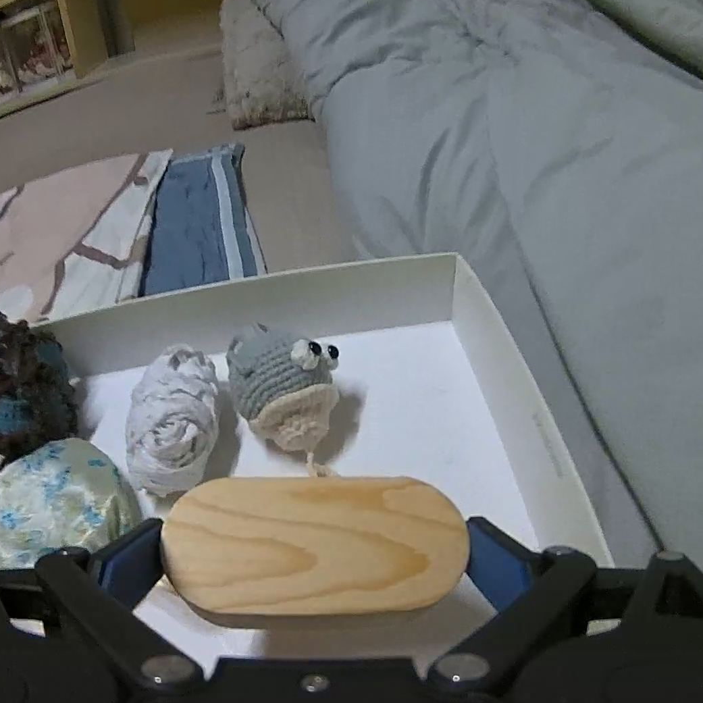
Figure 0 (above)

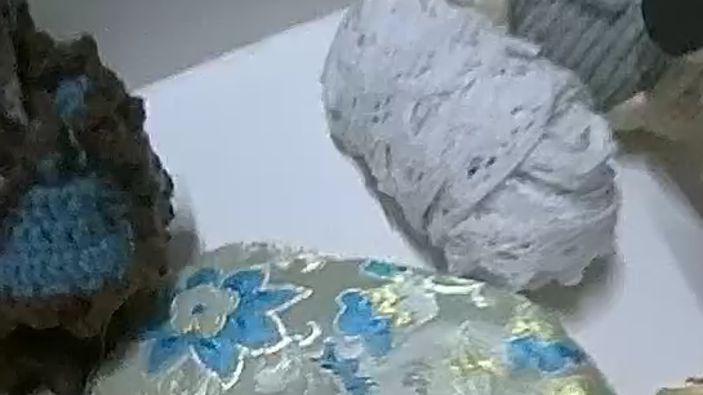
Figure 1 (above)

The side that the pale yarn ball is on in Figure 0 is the left.
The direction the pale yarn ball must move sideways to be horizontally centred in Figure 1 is left.
